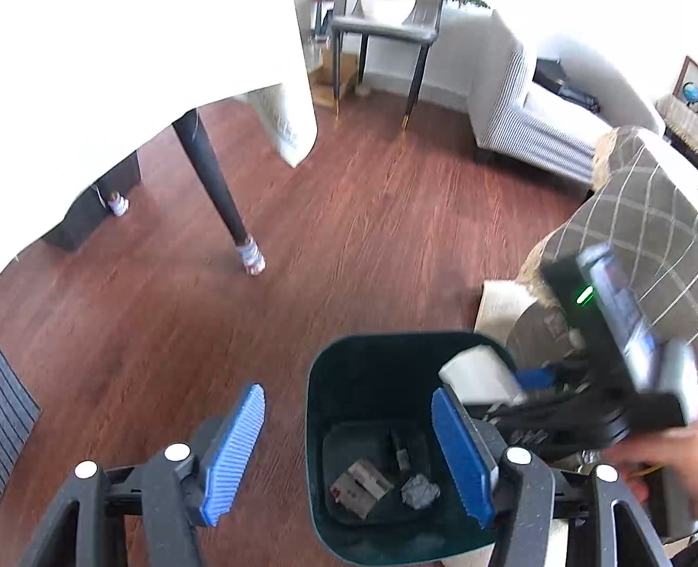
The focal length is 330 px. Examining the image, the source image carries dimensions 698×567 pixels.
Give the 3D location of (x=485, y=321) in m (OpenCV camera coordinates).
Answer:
(0.293, 0.078, 0.660)

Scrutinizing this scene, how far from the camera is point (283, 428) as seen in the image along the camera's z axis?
522mm

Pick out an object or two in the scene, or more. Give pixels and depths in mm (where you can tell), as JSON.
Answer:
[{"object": "dark teal trash bin", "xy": [349, 539]}, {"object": "box", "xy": [477, 378], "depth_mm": 241}, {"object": "table leg", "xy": [220, 201], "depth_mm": 543}, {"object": "crumpled scrap", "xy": [419, 492], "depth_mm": 439}, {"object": "flat packet", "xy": [355, 490], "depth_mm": 441}]

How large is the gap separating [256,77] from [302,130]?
0.136 m

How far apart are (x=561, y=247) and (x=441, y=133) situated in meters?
1.157

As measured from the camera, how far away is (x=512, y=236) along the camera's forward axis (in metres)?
0.896

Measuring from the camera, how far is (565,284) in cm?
14.1

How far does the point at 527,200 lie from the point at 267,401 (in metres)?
1.060

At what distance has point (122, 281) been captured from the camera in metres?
0.673

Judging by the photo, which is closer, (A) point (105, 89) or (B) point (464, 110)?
(A) point (105, 89)

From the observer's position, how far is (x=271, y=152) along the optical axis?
104.8 cm

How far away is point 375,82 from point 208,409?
170.3 cm

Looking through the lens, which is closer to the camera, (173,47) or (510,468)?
(510,468)

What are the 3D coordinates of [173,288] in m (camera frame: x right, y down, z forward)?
(-0.399, 0.006, 0.676)

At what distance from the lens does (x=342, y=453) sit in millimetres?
495

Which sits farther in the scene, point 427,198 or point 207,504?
point 427,198

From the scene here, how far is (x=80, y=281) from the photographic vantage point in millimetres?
658

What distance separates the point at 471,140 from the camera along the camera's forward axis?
1.275 meters
